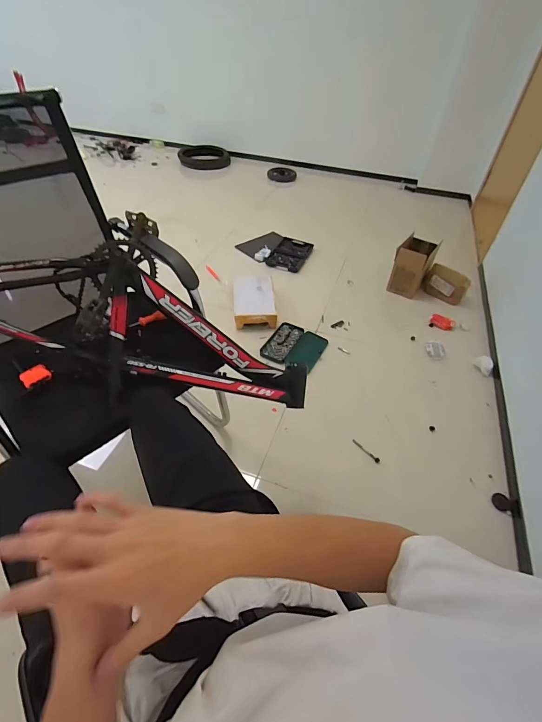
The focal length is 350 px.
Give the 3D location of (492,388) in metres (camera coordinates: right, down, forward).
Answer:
(0.887, 0.109, 1.412)

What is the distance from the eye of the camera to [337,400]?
4.615 feet

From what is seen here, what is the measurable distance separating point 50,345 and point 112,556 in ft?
1.915

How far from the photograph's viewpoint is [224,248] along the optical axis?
6.989 feet

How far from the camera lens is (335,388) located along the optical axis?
4.764 feet

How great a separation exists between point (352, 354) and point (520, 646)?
4.658 ft

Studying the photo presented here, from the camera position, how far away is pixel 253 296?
175.0 centimetres

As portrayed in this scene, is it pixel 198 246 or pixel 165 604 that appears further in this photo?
pixel 198 246

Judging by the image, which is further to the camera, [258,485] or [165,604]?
[258,485]

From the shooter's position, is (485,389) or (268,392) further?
(485,389)

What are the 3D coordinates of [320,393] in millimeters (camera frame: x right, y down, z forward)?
(188, 124, 1356)

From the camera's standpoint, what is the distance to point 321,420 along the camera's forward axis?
4.254 feet

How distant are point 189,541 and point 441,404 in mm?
1307

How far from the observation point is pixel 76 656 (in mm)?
279

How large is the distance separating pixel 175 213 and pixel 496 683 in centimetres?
287.0

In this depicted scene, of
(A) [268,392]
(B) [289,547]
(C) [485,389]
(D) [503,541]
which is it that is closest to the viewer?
(B) [289,547]

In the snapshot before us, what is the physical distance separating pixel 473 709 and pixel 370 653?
8.2 cm

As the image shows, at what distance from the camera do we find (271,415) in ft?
4.311

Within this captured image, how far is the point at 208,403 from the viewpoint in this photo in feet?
4.298

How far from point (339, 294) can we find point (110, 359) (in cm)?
136.7

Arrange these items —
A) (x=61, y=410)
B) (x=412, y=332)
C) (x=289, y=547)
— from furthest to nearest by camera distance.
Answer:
(x=412, y=332)
(x=61, y=410)
(x=289, y=547)

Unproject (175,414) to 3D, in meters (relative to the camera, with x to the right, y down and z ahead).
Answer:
(-0.198, 0.111, 0.731)

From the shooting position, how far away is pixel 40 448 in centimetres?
70.5
